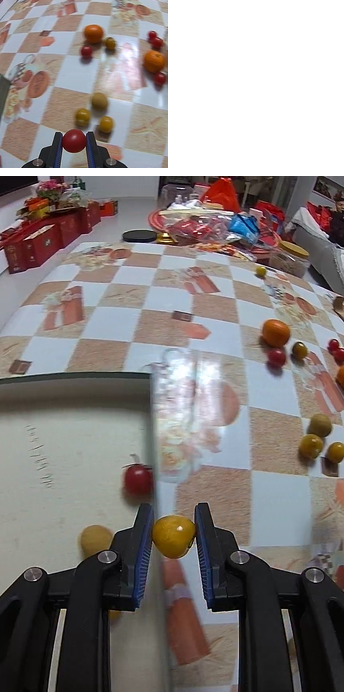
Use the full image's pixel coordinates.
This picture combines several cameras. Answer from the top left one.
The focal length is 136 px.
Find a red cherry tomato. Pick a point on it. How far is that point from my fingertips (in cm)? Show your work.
Where the fingertips would meet: pixel (74, 139), depth ≈ 12.9 cm
Red cherry tomato: pixel (74, 141), depth ≈ 11.3 cm
Ahead = object depth - fingertip depth = 11.3 - 12.9 = -1.6 cm
Right of the fingertips ≈ -0.1 cm
Down from the fingertips ≈ -0.3 cm
Distance = √(ahead² + right² + down²) = √((-1.6)² + (-0.1)² + (-0.3)²) = 1.6 cm
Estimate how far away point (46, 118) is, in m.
0.207
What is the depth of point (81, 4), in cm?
29.8
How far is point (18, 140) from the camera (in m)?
0.207
